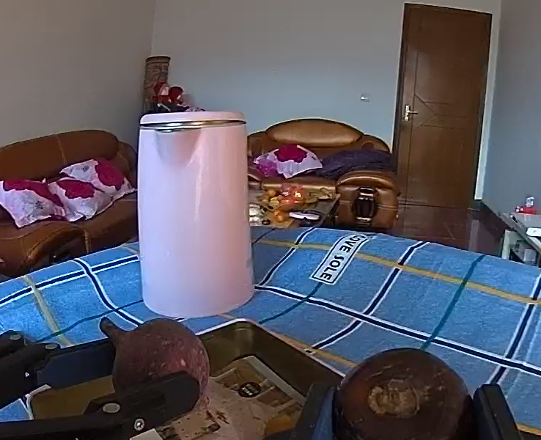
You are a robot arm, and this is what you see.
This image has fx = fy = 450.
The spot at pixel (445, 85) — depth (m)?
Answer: 4.1 m
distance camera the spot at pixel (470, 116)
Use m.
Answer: 4.1 m
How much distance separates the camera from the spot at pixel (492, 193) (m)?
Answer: 3.8 m
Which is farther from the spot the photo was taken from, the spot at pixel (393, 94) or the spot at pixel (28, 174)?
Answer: The spot at pixel (393, 94)
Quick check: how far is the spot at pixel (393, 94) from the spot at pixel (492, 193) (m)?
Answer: 1.4 m
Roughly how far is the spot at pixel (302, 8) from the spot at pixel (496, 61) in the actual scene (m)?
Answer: 2.0 m
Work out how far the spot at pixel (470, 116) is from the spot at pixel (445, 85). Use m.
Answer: 0.4 m
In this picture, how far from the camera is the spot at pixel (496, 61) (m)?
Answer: 3.9 m
